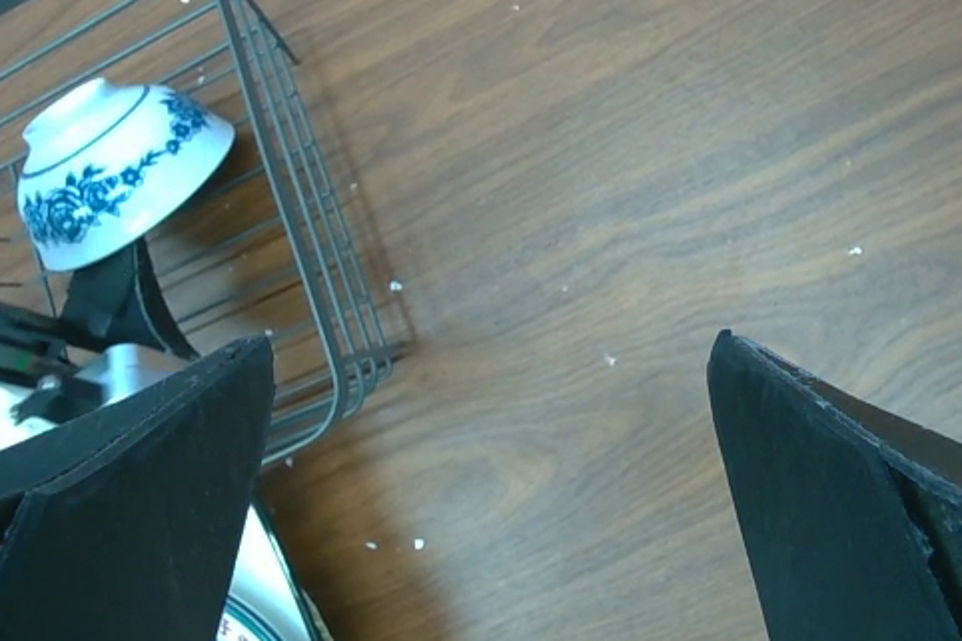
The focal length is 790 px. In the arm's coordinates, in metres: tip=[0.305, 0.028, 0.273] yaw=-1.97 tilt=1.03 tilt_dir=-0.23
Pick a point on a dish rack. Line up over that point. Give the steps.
Dish rack: pixel (254, 258)
Spot straight below the gripper: (634, 355)
Offset right in the image ≈ -0.216 m
Offset up in the image ≈ 0.057 m
Image right, in the arm's axes = (cos(yaw), sin(yaw)) = (cos(-1.97), sin(-1.97)) = (-0.389, -0.921)
Image up, in the arm's axes = (-sin(yaw), cos(yaw)) = (0.921, -0.389)
Move = offset right × image right + offset up × image up = -0.216 × (-0.389, -0.921) + 0.057 × (0.921, -0.389) = (0.137, 0.177) m
Target = tip + move = (0.305, 0.028) + (0.137, 0.177) = (0.442, 0.205) m
Length of the move = √(0.137² + 0.177²) = 0.224 m
Lined up already (within 0.02 m)? 0.224 ≥ 0.02, so no
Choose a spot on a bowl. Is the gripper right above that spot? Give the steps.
Bowl: pixel (116, 158)
Spot straight below the gripper: (634, 355)
Offset right in the image ≈ -0.220 m
Offset up in the image ≈ 0.089 m
Image right, in the arm's axes = (cos(yaw), sin(yaw)) = (cos(-1.97), sin(-1.97)) = (-0.389, -0.921)
Image up, in the arm's axes = (-sin(yaw), cos(yaw)) = (0.921, -0.389)
Move = offset right × image right + offset up × image up = -0.220 × (-0.389, -0.921) + 0.089 × (0.921, -0.389) = (0.168, 0.168) m
Target = tip + move = (0.305, 0.028) + (0.168, 0.168) = (0.473, 0.196) m
Length of the move = √(0.168² + 0.168²) = 0.238 m
Lined up (within 0.02 m)? 0.238 ≥ 0.02, so no
